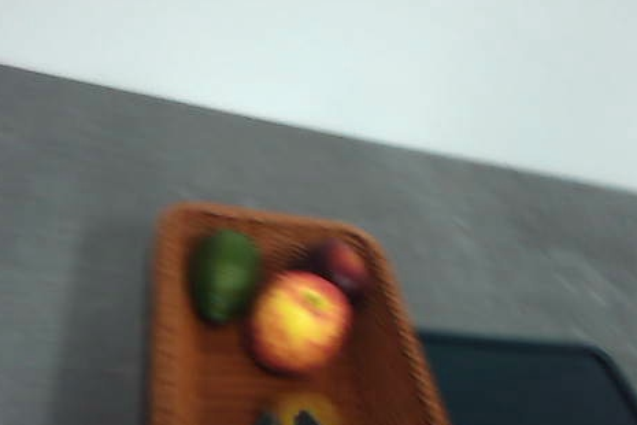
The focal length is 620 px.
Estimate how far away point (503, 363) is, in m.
0.575
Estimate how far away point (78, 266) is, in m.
0.508
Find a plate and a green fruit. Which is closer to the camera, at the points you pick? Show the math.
Plate: at (544, 414), depth ≈ 54.2 cm
Green fruit: at (222, 274), depth ≈ 46.1 cm
Depths: 46.1 < 54.2
Closer to the camera: green fruit
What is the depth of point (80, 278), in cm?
49.8
